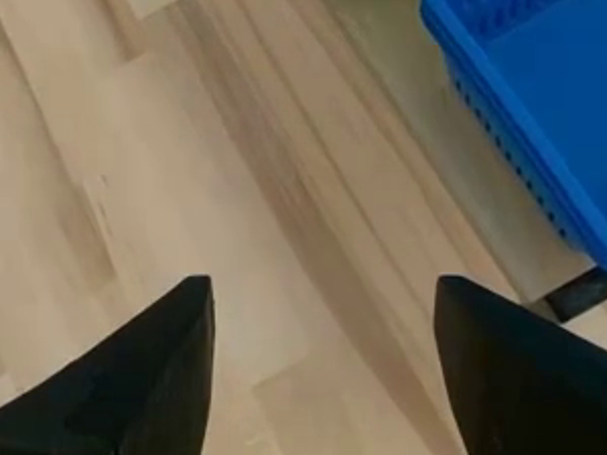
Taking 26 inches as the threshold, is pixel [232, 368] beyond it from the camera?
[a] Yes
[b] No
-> [b]
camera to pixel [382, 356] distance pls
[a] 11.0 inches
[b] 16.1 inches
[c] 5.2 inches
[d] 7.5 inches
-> [b]
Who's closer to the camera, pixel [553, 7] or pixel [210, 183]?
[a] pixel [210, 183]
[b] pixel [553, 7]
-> [b]
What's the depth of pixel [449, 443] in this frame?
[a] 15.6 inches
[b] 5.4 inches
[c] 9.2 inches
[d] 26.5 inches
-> [a]
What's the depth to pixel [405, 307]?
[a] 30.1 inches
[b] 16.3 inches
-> [b]
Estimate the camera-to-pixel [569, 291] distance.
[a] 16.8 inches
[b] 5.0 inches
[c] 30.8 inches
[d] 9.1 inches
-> [d]
